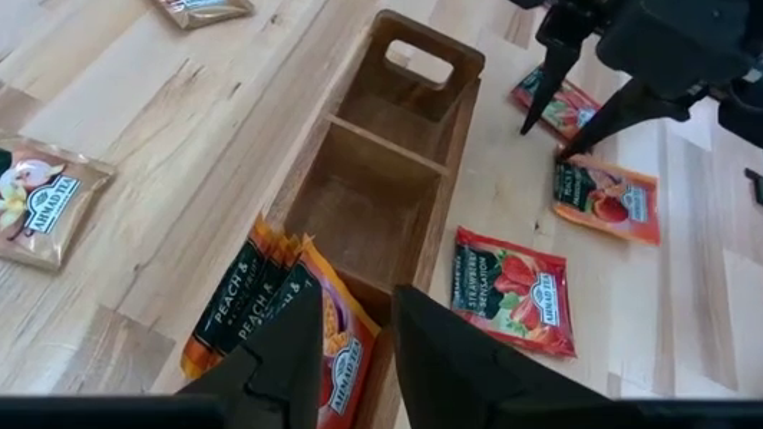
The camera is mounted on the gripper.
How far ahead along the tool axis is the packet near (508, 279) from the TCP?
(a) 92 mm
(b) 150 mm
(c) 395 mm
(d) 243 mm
(b)
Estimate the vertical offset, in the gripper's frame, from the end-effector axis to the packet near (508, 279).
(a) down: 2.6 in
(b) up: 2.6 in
(a)
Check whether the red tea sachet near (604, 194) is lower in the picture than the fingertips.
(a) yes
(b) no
(b)
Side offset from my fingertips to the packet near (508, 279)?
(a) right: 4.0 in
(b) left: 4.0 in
(a)
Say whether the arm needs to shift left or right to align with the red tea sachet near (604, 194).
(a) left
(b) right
(b)
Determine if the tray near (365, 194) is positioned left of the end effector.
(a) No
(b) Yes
(a)
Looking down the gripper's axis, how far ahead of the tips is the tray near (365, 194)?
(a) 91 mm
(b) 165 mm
(b)
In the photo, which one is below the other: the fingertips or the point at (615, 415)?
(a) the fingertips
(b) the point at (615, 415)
(b)
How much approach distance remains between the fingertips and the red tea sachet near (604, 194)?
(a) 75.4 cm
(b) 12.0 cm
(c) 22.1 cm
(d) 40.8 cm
(c)
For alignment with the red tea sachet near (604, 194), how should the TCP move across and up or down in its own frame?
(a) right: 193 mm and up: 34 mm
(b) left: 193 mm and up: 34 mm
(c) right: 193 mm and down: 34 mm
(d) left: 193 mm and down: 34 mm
(c)
